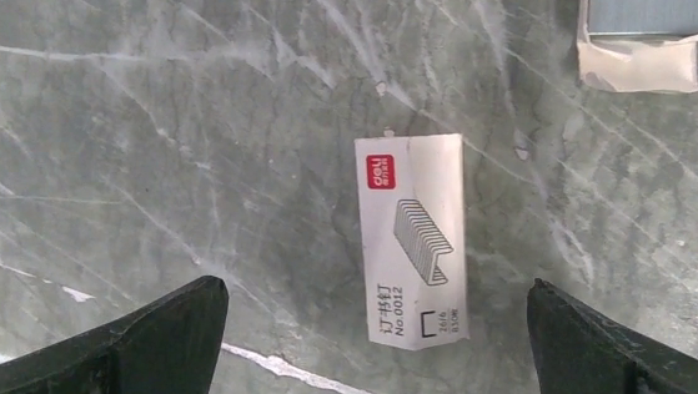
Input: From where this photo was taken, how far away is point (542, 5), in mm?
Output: 138 millimeters.
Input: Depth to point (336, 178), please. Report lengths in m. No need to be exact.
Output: 0.16 meters.
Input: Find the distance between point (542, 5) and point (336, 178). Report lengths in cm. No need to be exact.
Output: 7 centimeters.
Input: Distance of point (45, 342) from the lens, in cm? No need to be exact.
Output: 20 centimeters.
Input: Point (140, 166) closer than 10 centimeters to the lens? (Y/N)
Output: N.
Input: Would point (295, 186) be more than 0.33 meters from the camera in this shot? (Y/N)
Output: N.
